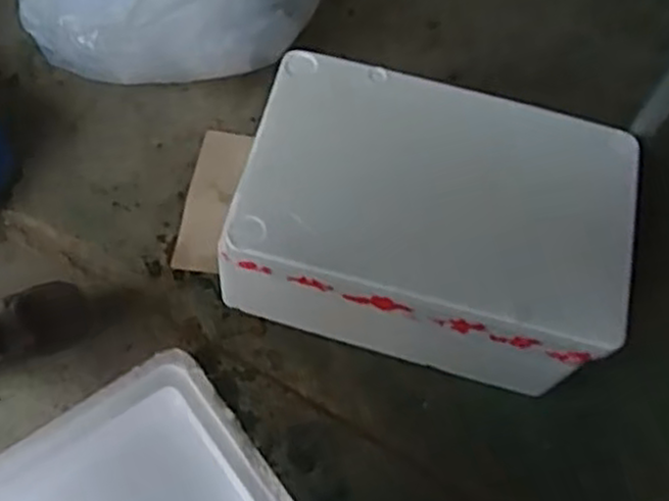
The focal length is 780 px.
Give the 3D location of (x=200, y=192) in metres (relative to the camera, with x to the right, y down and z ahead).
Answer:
(-0.198, -0.086, 1.141)

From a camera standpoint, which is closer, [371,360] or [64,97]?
[371,360]

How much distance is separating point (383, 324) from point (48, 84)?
64.6 cm

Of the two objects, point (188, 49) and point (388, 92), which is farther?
point (188, 49)

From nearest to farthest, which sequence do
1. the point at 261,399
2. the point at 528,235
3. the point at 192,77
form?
the point at 528,235, the point at 261,399, the point at 192,77

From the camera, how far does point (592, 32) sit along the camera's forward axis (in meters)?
1.20

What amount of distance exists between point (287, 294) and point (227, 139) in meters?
0.27

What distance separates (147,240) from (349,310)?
30.9 centimetres

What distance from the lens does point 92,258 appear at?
3.601 feet

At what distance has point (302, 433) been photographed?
100.3 cm

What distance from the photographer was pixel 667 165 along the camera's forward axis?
1098mm

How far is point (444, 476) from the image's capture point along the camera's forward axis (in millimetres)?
982

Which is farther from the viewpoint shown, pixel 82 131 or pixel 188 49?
pixel 82 131

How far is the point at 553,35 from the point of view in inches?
48.11

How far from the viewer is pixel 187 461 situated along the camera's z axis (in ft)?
2.14

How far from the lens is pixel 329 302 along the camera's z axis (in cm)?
107.4

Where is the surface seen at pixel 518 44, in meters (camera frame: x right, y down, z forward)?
(0.289, -0.325, 1.234)

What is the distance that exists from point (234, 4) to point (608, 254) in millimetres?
553

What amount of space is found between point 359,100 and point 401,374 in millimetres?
361

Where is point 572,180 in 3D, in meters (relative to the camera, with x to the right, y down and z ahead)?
(0.272, -0.081, 0.904)

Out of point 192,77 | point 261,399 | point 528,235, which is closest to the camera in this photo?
point 528,235

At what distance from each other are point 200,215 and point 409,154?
0.34m

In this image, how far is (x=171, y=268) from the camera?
108.7cm
